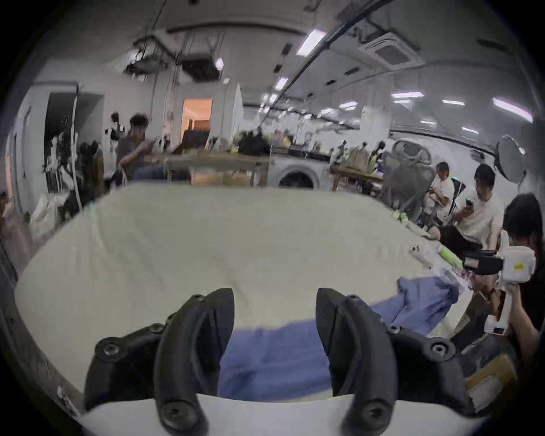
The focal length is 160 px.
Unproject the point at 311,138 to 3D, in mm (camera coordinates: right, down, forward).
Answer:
(382, -790, 1431)

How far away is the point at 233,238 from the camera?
19.27 inches

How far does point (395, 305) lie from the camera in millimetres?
290

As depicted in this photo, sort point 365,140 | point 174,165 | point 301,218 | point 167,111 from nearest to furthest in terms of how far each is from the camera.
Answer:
point 301,218 < point 174,165 < point 167,111 < point 365,140

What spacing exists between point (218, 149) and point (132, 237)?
109.8 cm

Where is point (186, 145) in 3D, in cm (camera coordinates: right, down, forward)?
(-64.9, -55.5, 102.9)

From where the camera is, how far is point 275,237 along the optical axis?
0.525 metres

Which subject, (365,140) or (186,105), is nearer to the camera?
(186,105)

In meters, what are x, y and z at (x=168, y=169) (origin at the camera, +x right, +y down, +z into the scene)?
(-0.914, -0.429, 1.193)

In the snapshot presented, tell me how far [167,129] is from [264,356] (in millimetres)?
6563

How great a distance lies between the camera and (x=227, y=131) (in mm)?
5267

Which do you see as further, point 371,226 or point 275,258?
point 371,226

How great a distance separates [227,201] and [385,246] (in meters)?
0.736

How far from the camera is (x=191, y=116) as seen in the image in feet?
15.458

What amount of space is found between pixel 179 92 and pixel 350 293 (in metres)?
7.047

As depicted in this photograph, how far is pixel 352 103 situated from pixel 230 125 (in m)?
5.598

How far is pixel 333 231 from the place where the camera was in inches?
24.23

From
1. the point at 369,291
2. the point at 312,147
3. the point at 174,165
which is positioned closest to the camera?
the point at 369,291

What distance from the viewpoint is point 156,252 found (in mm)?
361

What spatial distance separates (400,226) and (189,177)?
1.965m

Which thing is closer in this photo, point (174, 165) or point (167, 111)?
point (174, 165)

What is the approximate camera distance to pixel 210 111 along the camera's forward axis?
4.783m

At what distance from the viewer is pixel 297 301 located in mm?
312
